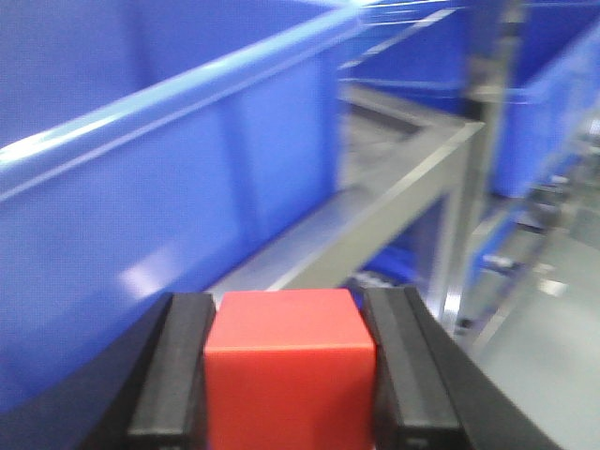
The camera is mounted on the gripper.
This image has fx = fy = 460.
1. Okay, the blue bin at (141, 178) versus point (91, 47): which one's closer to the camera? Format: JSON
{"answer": "blue bin at (141, 178)"}
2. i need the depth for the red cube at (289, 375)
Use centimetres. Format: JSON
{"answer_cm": 9.0}
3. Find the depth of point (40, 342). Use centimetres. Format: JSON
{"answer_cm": 26.3}
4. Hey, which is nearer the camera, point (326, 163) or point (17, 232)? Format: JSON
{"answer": "point (17, 232)"}
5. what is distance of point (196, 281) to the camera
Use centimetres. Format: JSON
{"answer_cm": 33.1}
